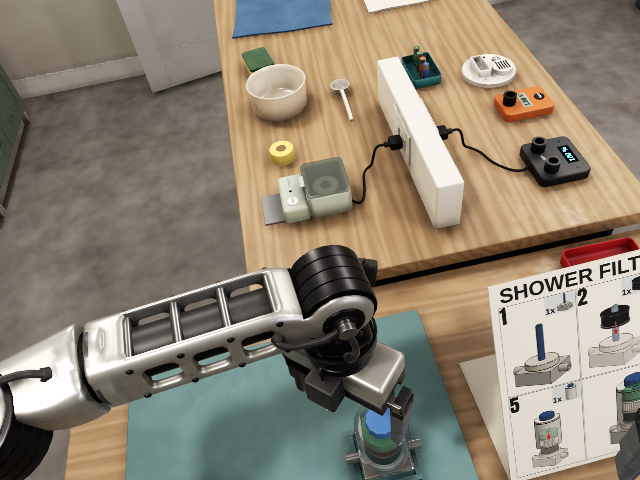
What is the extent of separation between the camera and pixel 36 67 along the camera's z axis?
3.091 m

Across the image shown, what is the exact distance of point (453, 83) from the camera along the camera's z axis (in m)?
1.332

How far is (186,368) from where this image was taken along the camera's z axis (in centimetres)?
43.1

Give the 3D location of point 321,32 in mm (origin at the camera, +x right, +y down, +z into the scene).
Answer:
(4, -573, 1554)

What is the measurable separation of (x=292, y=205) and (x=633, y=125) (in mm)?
2070

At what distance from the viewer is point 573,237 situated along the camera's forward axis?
3.402 ft

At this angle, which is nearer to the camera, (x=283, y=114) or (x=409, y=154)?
(x=409, y=154)

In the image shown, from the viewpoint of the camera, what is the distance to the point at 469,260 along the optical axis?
3.605 ft

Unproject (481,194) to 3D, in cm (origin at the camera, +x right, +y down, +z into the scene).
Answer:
(31.2, -8.8, 108.8)

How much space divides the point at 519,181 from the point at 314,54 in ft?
2.206

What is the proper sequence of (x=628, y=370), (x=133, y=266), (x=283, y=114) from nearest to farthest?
(x=628, y=370) < (x=283, y=114) < (x=133, y=266)

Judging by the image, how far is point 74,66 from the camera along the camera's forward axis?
312.6cm

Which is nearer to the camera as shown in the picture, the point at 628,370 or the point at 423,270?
the point at 628,370

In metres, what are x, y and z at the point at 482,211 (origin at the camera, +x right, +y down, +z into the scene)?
(0.306, -0.054, 1.059)

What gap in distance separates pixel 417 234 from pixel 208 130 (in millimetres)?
1994

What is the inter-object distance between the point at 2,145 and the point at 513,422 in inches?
104.74

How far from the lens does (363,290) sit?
43.1cm

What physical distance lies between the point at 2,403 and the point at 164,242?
199.5cm

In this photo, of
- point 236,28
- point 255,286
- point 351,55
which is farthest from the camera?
point 236,28

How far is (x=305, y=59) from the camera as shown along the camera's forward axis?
1473mm

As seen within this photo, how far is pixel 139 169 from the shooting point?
267.4cm

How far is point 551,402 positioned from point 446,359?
0.655 ft

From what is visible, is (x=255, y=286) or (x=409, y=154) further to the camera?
(x=409, y=154)
